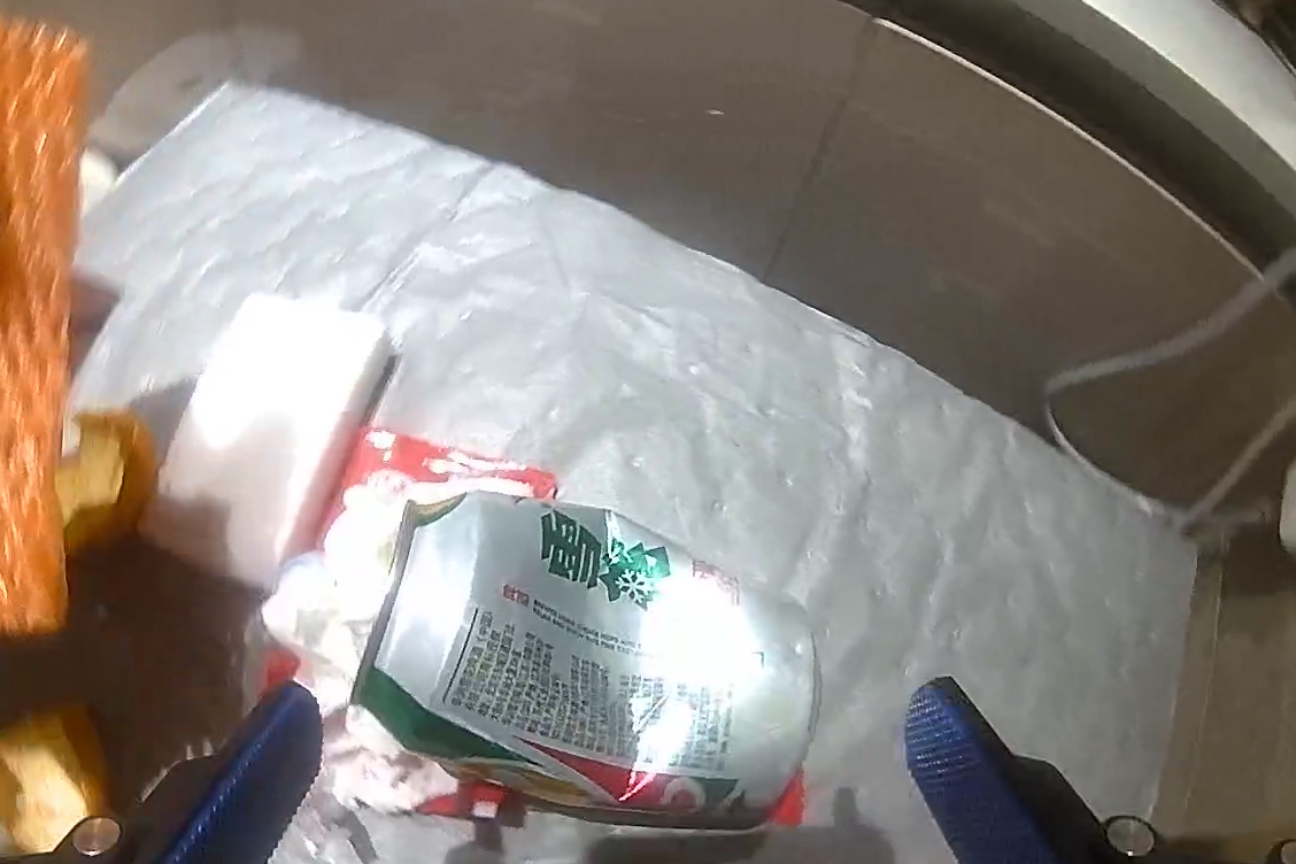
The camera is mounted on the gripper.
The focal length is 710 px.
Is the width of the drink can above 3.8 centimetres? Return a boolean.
true
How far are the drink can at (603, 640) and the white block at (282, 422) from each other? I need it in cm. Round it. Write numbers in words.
fourteen centimetres
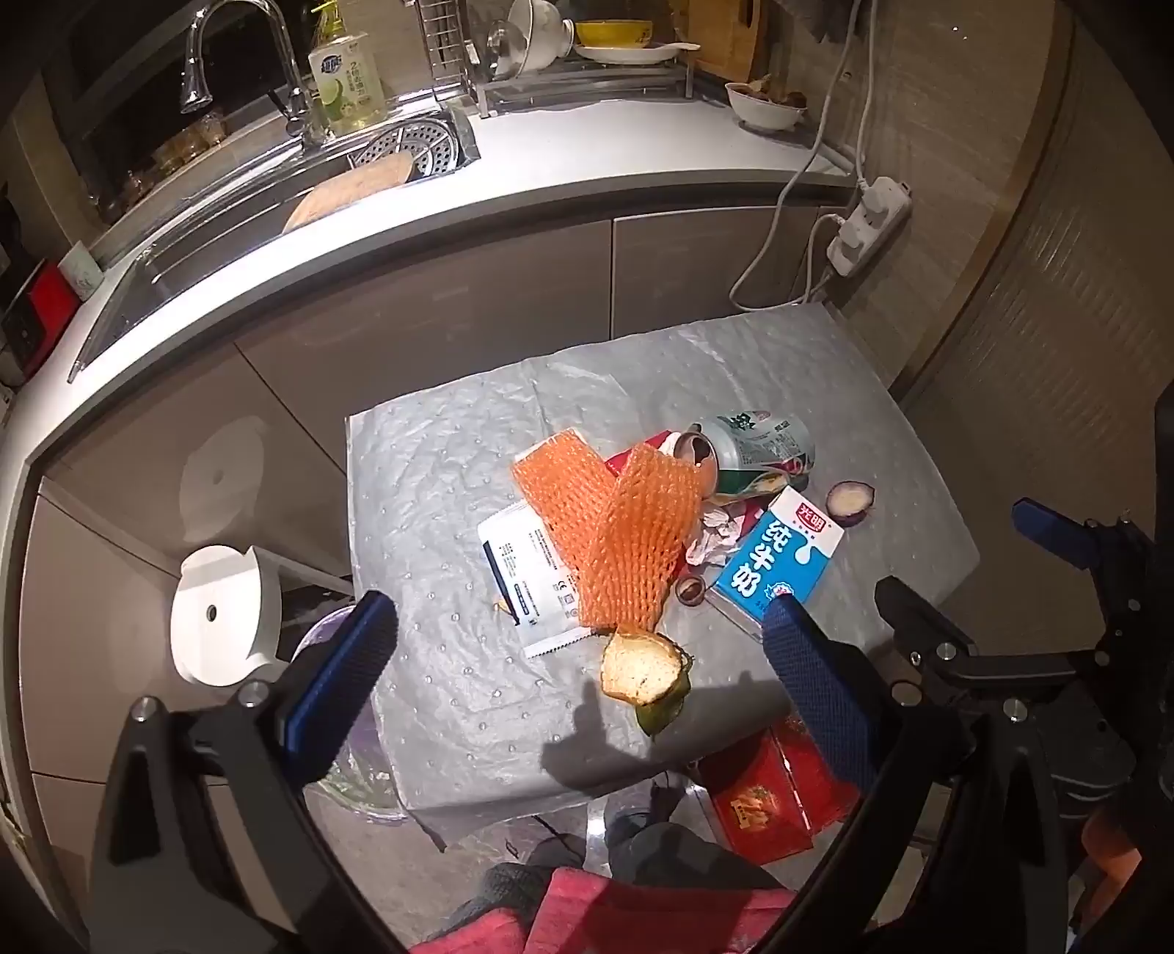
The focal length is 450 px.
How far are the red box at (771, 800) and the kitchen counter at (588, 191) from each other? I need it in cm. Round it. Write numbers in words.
ninety-eight centimetres
